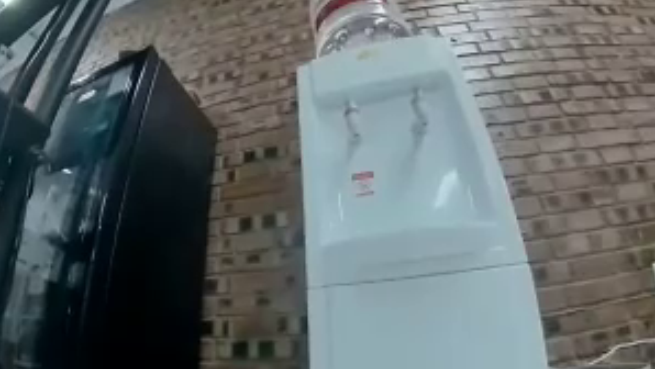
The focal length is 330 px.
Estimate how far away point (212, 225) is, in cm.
99.7
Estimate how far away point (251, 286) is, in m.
0.891
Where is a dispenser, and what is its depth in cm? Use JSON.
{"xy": [429, 266], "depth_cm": 40.3}
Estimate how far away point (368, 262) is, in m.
0.429
